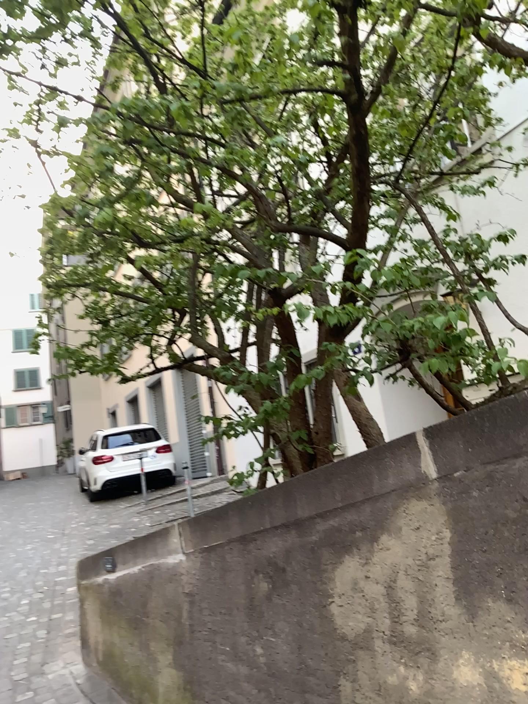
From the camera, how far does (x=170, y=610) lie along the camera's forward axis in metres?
2.79

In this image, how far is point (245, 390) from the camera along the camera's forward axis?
2406 mm

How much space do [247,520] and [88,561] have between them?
1.64 m

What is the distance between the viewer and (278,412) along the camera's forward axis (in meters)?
2.18

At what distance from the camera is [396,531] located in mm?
1748

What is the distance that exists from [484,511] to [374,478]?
39 centimetres

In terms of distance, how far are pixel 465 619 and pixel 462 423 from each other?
1.66 feet

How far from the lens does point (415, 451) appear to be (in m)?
1.70

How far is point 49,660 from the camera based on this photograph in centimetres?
378

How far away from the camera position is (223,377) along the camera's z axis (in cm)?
244

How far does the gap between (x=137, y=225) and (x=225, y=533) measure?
137 centimetres

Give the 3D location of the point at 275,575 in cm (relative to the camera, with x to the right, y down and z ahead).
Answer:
(4, 84, 219)

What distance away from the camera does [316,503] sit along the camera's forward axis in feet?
6.67

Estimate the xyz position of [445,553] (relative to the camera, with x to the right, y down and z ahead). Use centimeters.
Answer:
(49, 55, 160)

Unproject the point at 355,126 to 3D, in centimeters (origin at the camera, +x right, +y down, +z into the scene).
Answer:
(31, -77, 204)

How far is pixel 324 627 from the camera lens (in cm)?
195

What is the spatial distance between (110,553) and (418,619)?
223 cm

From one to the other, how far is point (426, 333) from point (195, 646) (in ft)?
6.01
